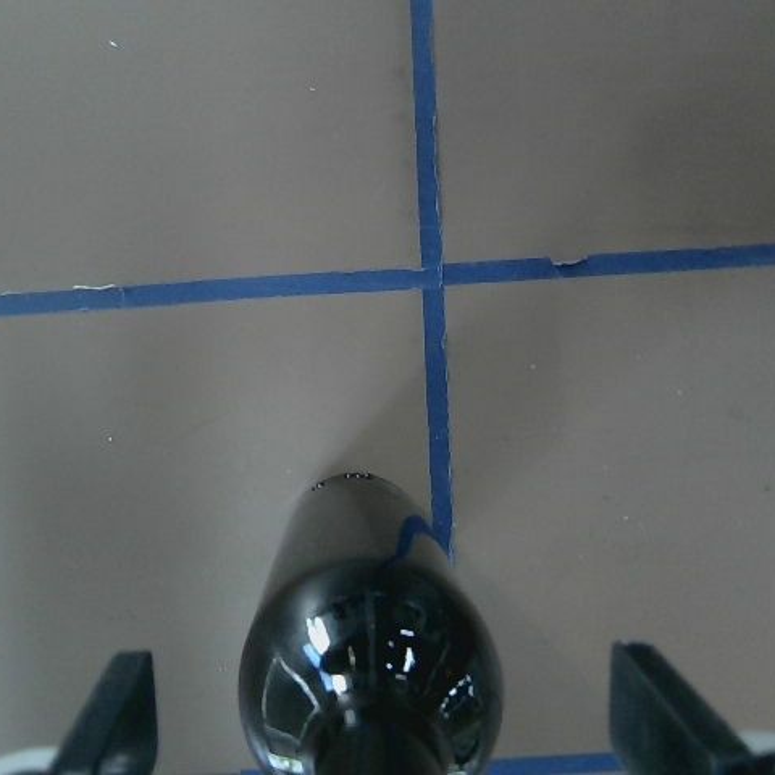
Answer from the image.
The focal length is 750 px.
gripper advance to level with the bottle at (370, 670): 2 cm
